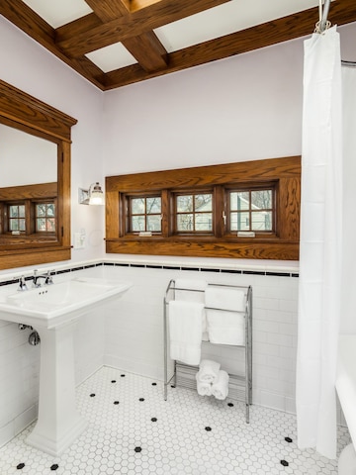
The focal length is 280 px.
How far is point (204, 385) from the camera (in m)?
1.94
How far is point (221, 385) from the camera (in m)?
1.93
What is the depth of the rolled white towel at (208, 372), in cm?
199.3
